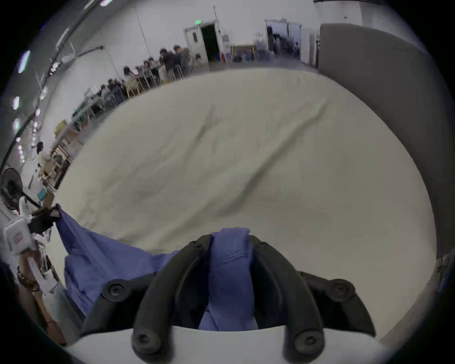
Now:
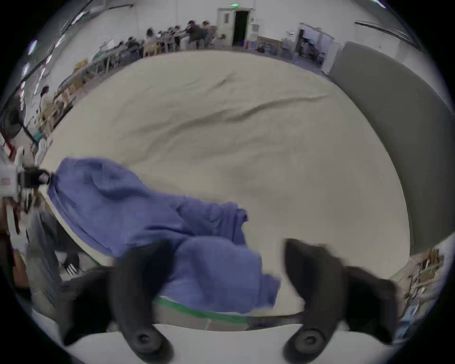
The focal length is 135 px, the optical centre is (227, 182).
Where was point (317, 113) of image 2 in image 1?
[331, 141]
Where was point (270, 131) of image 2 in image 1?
[279, 218]
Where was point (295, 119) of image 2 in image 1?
[310, 172]
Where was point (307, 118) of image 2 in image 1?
[323, 160]
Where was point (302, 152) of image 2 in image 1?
[326, 236]
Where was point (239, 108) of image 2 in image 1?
[230, 182]
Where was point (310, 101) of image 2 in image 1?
[317, 121]
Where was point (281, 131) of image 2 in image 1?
[296, 210]
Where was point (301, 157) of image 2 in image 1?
[325, 246]
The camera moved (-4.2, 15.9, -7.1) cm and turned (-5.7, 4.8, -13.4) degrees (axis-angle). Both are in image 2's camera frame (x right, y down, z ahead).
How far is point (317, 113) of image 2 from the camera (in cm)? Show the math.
Same point in image 1: (331, 141)
Lens distortion: too large to triangulate
Depth by eye ≈ 34.2 cm
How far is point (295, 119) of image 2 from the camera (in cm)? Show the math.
Same point in image 1: (310, 172)
Lens distortion: too large to triangulate
Depth by eye ≈ 30.3 cm
